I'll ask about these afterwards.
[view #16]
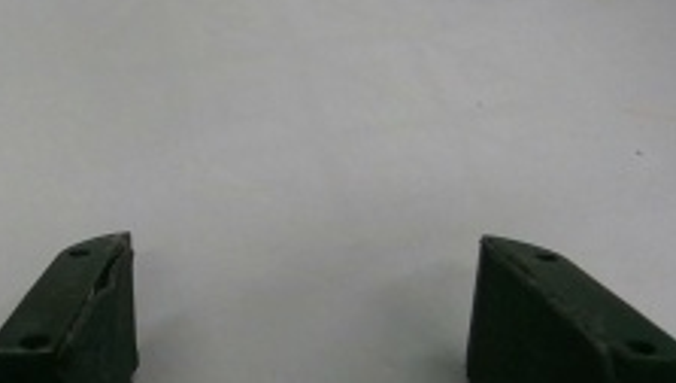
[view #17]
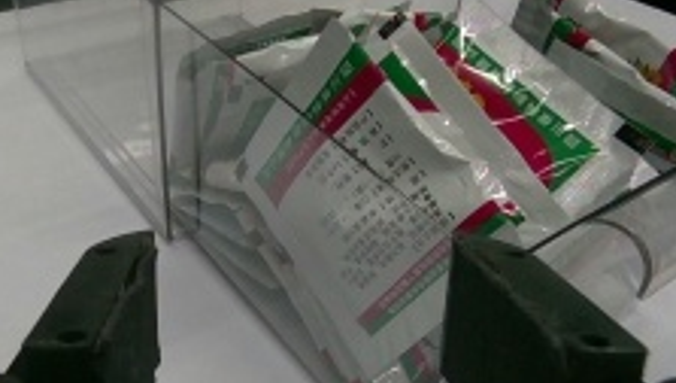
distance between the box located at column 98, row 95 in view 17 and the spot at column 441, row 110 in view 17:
16 centimeters.
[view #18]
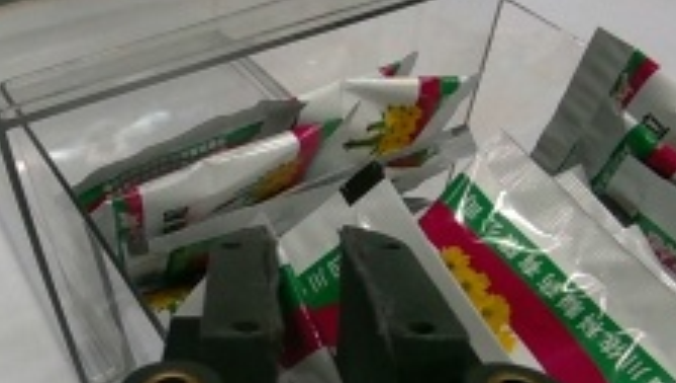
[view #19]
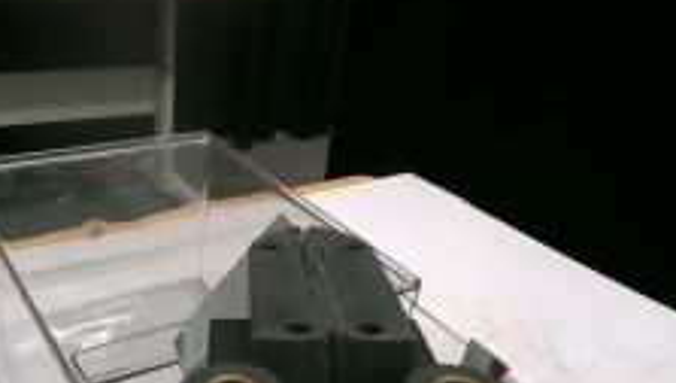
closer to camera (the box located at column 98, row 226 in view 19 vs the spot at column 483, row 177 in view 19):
The box located at column 98, row 226 in view 19.
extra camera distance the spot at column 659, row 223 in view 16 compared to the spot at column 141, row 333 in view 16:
3 centimeters.
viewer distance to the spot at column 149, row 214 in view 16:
12 centimeters.
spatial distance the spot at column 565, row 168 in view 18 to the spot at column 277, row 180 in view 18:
8 centimeters.
